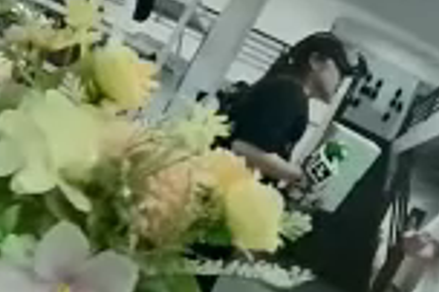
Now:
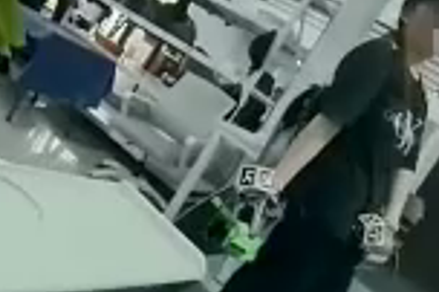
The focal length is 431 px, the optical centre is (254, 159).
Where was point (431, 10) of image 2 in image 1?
[316, 51]
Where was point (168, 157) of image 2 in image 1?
hidden
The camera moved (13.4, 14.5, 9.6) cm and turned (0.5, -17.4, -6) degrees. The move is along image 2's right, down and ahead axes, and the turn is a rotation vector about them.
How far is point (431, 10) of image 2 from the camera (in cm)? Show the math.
Same point in image 1: (316, 51)
Lens distortion: too large to triangulate
Estimated depth ≈ 123.8 cm
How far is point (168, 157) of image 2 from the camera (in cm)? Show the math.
Same point in image 1: hidden, so can't triangulate
Estimated depth ≈ 252.3 cm
